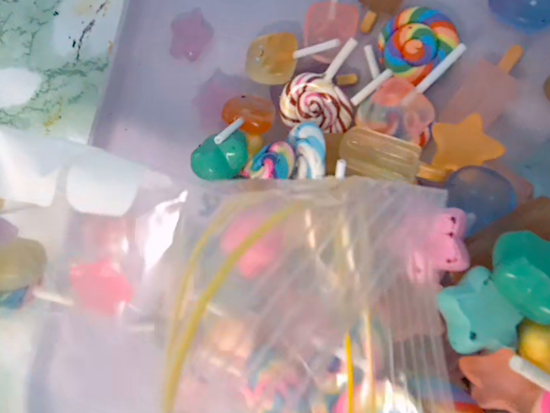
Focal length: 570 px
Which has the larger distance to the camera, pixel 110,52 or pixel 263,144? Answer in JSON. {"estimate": "pixel 110,52"}
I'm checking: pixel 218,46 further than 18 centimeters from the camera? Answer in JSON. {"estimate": true}
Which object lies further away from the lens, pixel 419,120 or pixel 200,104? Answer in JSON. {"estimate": "pixel 200,104"}
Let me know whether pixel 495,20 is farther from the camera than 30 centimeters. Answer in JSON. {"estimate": false}
